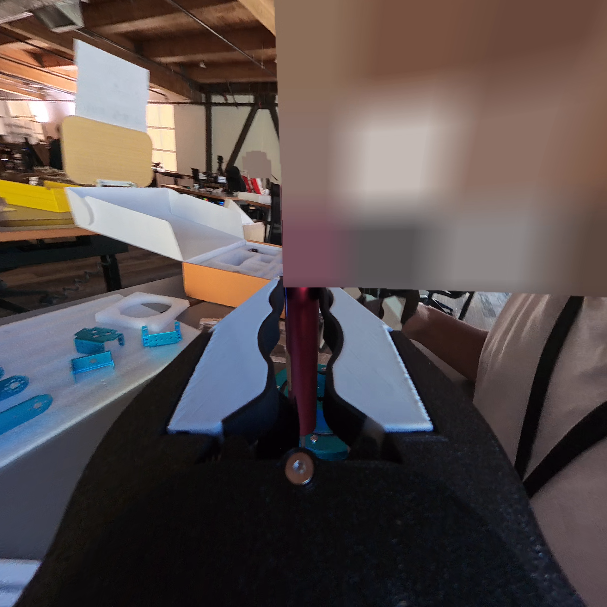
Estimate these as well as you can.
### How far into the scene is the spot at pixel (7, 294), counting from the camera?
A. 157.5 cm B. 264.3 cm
A

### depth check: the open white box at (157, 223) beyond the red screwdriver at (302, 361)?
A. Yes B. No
A

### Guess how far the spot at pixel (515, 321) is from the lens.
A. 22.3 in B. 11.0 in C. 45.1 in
B

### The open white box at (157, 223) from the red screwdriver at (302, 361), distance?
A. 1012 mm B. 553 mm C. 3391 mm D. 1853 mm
B

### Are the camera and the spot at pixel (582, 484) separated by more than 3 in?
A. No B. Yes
B

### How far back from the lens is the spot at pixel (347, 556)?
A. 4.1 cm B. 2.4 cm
A

